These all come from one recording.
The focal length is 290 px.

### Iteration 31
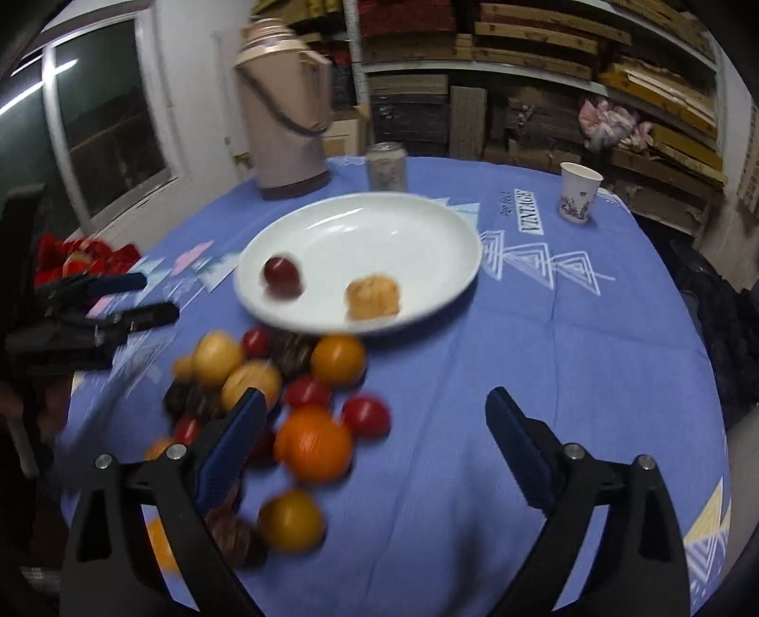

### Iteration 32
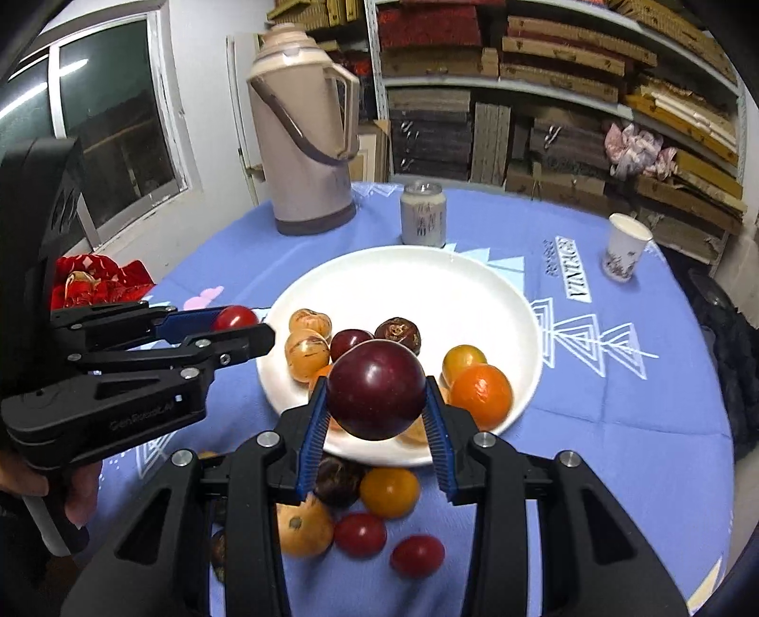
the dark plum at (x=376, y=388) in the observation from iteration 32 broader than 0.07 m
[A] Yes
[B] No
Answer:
[B] No
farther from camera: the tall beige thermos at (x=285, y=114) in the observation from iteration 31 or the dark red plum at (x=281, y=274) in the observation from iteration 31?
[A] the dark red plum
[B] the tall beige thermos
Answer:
[B] the tall beige thermos
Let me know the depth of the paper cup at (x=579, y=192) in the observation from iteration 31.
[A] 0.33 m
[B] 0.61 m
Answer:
[A] 0.33 m
